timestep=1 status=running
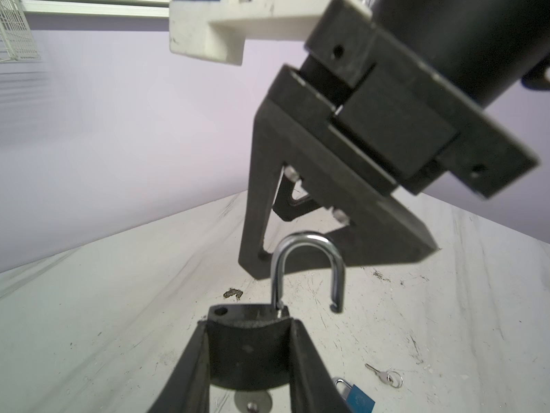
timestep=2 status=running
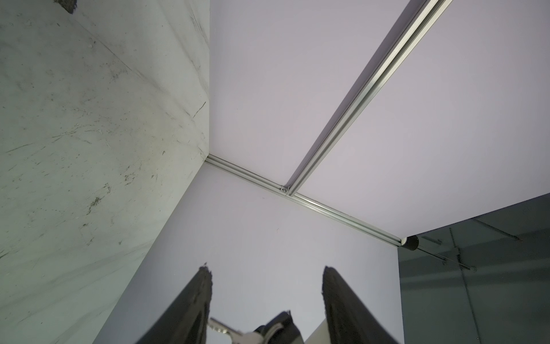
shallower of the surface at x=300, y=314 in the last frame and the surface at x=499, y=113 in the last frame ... the surface at x=499, y=113 in the last frame
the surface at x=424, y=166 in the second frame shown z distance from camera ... 55 centimeters
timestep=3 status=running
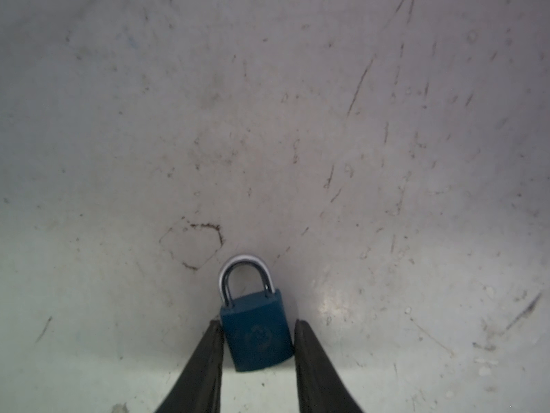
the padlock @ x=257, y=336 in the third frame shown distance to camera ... 9 centimeters
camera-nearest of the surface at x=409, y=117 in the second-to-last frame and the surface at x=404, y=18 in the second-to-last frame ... the surface at x=404, y=18 in the second-to-last frame
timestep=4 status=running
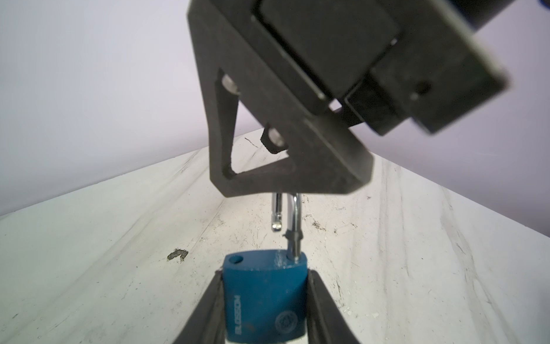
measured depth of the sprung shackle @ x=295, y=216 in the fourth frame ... 9 centimeters
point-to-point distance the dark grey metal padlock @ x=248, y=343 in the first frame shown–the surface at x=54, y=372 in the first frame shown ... 36 centimeters
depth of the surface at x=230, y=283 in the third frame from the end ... 66 centimeters
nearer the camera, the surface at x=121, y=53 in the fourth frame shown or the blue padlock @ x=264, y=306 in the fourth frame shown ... the blue padlock @ x=264, y=306 in the fourth frame shown
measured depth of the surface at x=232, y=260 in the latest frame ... 9 centimeters
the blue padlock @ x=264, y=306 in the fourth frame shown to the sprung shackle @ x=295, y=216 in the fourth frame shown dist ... 4 centimeters
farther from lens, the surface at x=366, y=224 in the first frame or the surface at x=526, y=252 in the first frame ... the surface at x=526, y=252 in the first frame
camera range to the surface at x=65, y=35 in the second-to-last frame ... 8 centimeters
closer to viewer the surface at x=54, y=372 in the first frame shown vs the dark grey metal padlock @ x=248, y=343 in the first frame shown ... the dark grey metal padlock @ x=248, y=343 in the first frame shown
